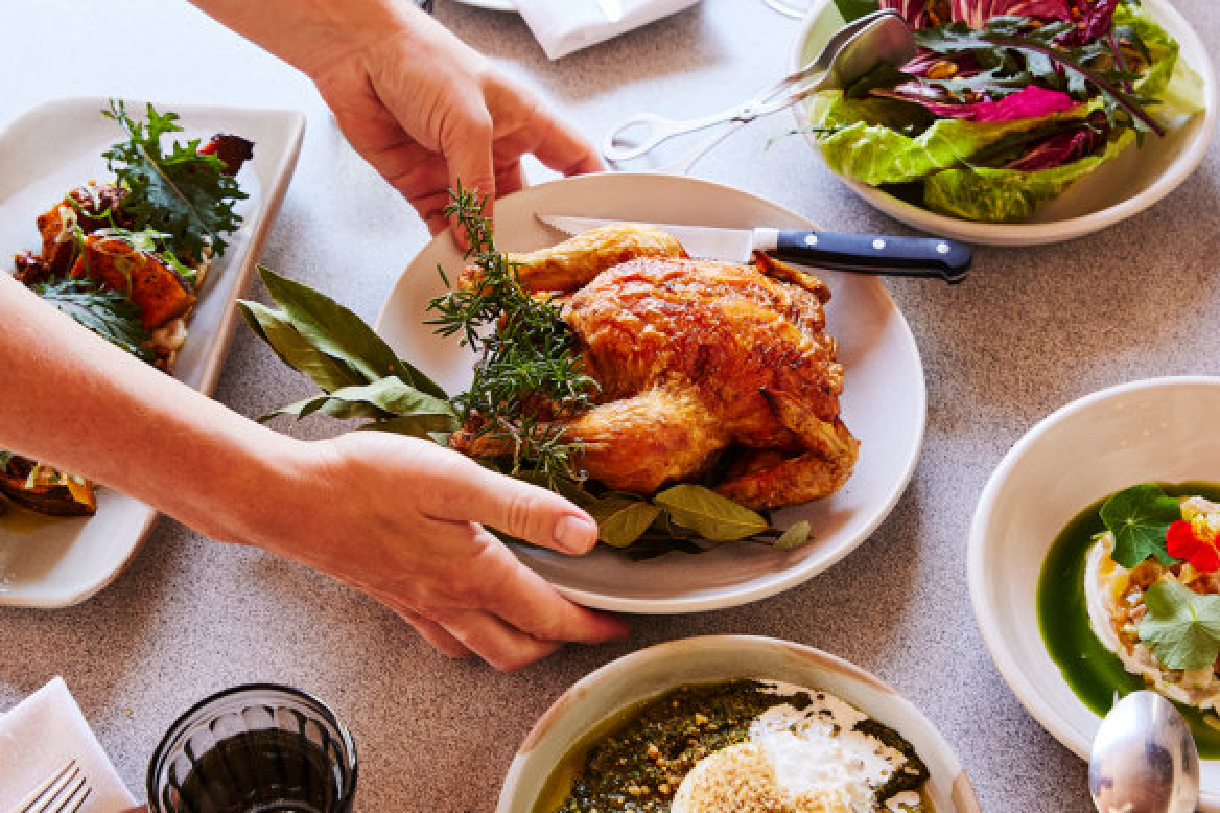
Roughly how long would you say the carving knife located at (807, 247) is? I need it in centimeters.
23 centimeters

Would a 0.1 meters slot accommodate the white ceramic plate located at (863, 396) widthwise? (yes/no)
No

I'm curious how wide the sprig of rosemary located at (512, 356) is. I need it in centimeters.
7 centimeters

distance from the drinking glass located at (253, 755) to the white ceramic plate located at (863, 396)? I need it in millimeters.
351 millimeters

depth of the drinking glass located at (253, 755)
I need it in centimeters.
77 centimeters

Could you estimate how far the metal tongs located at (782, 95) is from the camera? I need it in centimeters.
101 centimeters

